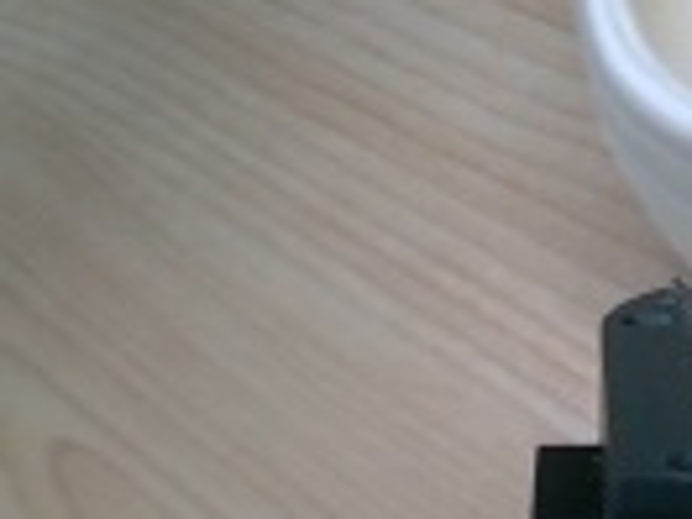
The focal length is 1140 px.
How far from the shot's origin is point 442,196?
189mm

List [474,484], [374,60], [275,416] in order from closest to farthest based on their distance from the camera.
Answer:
[474,484]
[275,416]
[374,60]

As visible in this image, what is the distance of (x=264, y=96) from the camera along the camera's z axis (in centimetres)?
22.6

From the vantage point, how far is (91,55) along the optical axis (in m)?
0.27

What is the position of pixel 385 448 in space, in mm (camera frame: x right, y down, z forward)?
(6, 28, 170)

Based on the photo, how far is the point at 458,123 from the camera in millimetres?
196

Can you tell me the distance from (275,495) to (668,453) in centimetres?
10.5

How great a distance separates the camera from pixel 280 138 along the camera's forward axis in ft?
0.71

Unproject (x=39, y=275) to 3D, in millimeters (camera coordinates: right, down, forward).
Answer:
(-56, 3, 235)

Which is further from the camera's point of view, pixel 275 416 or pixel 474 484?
pixel 275 416

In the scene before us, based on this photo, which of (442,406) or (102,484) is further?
(102,484)

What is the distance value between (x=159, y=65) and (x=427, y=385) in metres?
0.11

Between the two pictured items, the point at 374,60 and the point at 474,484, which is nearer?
the point at 474,484

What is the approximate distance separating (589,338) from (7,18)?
18.4 cm

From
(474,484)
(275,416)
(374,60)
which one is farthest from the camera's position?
(374,60)

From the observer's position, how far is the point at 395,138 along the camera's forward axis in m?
0.20

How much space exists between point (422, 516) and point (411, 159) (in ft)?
0.21

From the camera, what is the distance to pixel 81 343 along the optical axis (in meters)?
0.22

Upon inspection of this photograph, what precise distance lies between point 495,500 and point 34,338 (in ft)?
0.34

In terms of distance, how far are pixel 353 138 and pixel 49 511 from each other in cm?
8.0

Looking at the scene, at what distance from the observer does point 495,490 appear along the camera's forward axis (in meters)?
0.15

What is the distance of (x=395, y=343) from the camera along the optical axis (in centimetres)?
17.9

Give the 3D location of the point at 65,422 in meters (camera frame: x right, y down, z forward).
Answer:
(-0.046, 0.028, 0.209)
